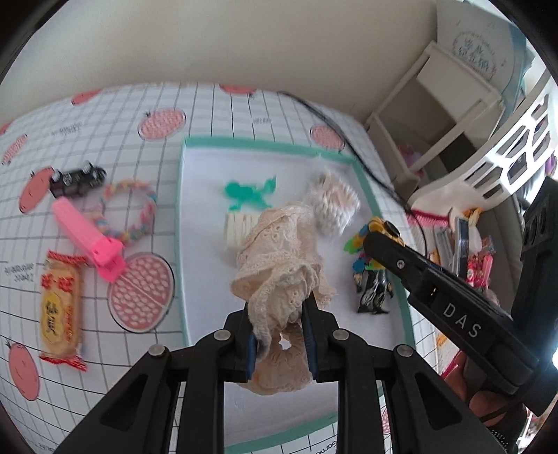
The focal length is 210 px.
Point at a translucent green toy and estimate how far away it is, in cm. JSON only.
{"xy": [248, 194], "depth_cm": 21.2}
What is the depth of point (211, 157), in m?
0.221
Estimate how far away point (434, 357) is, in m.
0.235
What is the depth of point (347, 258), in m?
0.236
